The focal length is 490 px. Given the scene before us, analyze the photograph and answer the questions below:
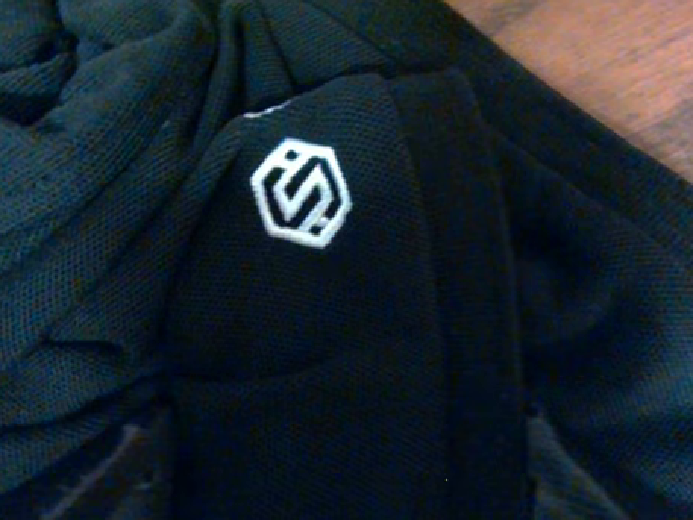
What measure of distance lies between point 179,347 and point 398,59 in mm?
67

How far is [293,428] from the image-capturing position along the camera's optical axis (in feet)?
0.267

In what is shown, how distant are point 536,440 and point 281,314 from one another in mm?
48

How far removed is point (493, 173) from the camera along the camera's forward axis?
88mm

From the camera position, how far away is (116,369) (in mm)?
83

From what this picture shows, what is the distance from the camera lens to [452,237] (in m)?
0.086

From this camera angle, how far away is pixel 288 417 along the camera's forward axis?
0.268 ft

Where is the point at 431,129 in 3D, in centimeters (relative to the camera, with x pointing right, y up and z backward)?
(1.5, 2.4, -8.9)

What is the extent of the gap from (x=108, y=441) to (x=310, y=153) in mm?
56

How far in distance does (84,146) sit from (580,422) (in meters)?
0.095

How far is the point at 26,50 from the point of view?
92 millimetres

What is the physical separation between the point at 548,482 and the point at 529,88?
72 mm

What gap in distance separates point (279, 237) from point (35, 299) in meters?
0.040

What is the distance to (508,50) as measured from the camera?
0.103 m

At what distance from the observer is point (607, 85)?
10.1 cm

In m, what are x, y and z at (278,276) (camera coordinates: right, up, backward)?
(-0.012, -0.003, -0.085)

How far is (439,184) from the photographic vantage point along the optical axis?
0.087 metres

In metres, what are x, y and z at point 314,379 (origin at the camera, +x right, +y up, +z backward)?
(-0.005, -0.020, -0.082)
